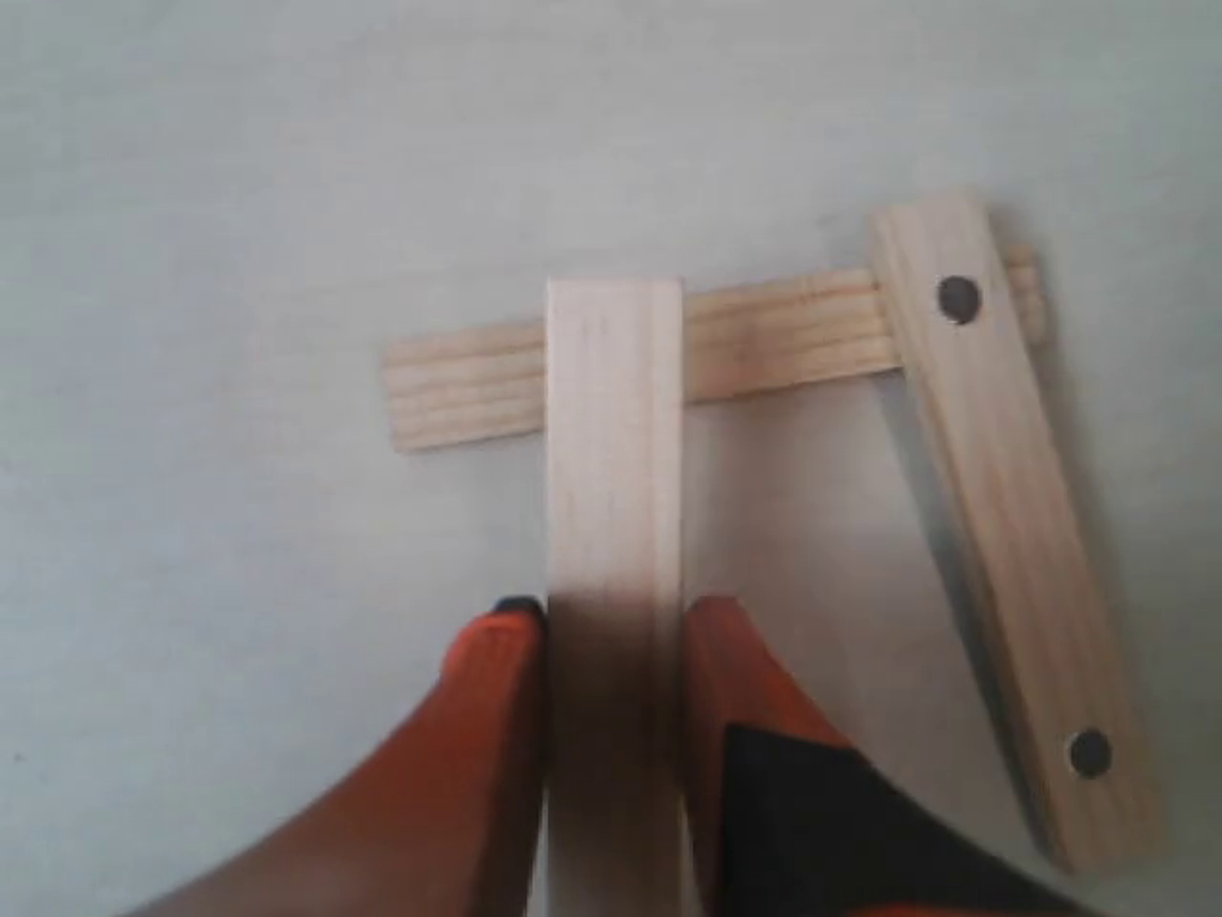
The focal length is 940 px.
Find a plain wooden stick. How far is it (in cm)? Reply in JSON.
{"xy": [615, 447], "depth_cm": 10.6}
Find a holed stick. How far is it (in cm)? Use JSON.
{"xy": [1005, 537], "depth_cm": 14.1}
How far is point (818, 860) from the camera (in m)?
0.06
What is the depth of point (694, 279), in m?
0.16
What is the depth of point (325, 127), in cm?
15.6
